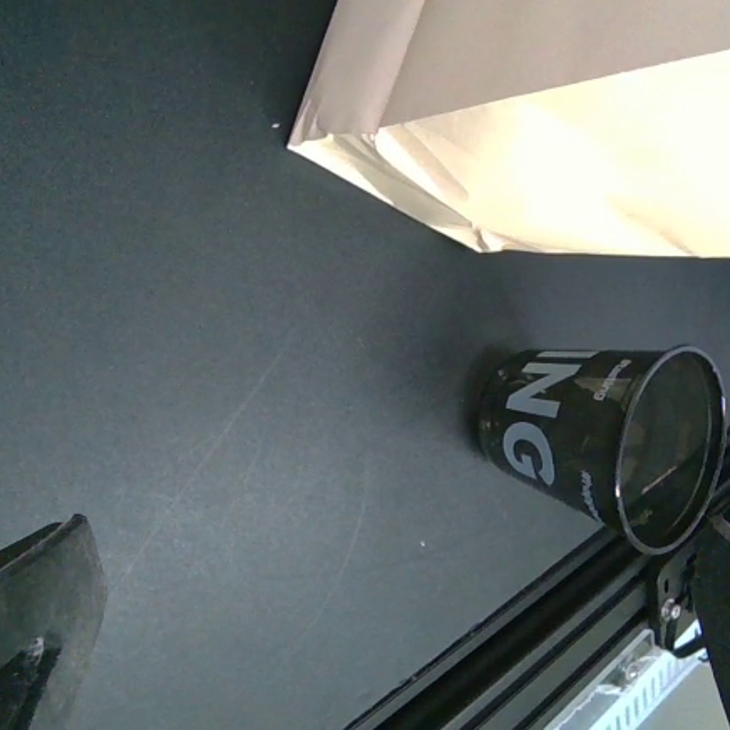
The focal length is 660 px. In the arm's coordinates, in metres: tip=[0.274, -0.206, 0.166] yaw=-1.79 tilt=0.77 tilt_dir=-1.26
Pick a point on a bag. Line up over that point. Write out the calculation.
Bag: at (593, 153)
Where the gripper would land: (94, 397)
Error right in the image ≈ 0.095 m
Error up in the image ≈ 0.073 m
Image right, in the arm's axes = (cos(yaw), sin(yaw)) = (cos(-1.79), sin(-1.79)) = (-0.217, -0.976)
Image up, in the arm's axes = (-sin(yaw), cos(yaw)) = (0.976, -0.217)
Move = error right × image right + error up × image up = 0.095 × (-0.217, -0.976) + 0.073 × (0.976, -0.217) = (0.051, -0.109) m
Target = tip + move = (0.274, -0.206) + (0.051, -0.109) = (0.325, -0.315) m
Length of the move = √(0.051² + (-0.109)²) = 0.120 m
Lined up before moving (within 0.02 m)? 0.120 ≥ 0.02, so no
